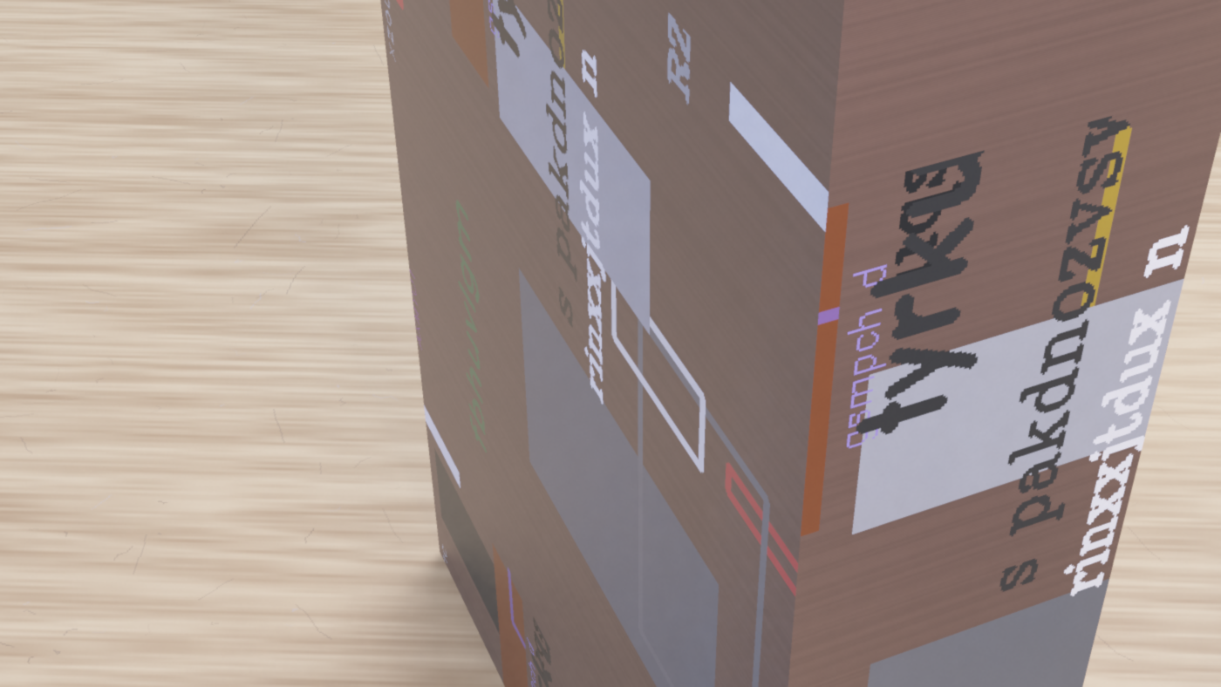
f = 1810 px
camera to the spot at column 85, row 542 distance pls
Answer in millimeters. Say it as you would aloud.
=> Five hundred four millimetres
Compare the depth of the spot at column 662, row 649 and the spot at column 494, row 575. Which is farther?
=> The spot at column 494, row 575
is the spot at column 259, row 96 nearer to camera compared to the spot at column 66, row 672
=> No
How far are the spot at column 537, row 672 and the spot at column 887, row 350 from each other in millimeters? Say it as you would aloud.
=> Two hundred sixteen millimetres
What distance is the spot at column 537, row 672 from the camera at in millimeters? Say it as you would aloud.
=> Four hundred twenty-one millimetres
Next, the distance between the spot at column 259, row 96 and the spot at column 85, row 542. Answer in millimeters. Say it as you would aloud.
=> Two hundred twenty-eight millimetres
